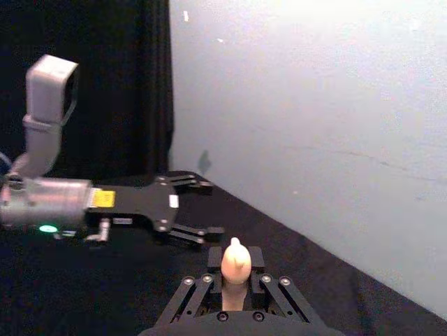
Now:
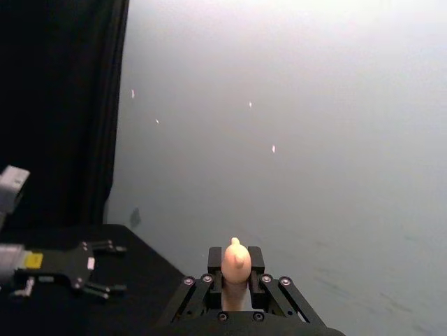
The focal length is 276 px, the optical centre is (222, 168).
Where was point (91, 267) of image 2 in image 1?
[175, 207]
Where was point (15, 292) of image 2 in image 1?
[88, 238]
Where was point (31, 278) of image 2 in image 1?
[105, 220]
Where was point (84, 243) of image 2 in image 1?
[161, 178]
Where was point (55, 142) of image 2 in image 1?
[110, 86]
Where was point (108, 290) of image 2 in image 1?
[202, 233]
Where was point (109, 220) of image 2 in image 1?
[175, 169]
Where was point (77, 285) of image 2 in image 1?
[161, 228]
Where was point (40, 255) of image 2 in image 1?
[111, 192]
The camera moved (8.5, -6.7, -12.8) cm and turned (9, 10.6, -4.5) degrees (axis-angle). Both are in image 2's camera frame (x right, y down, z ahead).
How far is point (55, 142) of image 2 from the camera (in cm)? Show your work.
Same point in image 1: (110, 86)
Lens distortion: small
Without the rotation = (110, 86) rotated by (-9, -10.6, 4.5) degrees = (57, 115)
Parallax in y = 115 - 142 = -27 px
Pixels from centre = 115 - 168 = -53 px
Depth = (focal length × move down - pixels from centre × move ahead) / parallax = (276 × (-6.7) - (-53) × (-12.8)) / (-27) = (-1849.2 - 678.4) / (-27) = -2527.6 / (-27) = 93.6 cm
